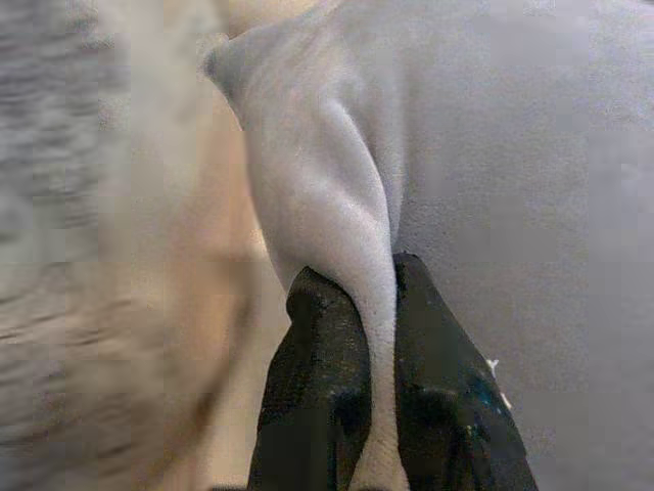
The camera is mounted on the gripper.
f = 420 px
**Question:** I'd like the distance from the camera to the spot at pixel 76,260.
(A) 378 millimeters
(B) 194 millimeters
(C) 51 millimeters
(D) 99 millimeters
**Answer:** B

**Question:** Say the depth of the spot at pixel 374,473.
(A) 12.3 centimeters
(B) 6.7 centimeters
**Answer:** B

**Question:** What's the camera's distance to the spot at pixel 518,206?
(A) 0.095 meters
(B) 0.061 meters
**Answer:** A

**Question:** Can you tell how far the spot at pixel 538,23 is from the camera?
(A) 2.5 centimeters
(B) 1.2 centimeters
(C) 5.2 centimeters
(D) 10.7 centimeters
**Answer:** D

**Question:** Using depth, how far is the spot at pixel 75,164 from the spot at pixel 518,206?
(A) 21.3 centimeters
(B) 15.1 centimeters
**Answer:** A

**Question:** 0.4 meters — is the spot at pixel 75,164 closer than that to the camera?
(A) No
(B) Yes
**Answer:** B

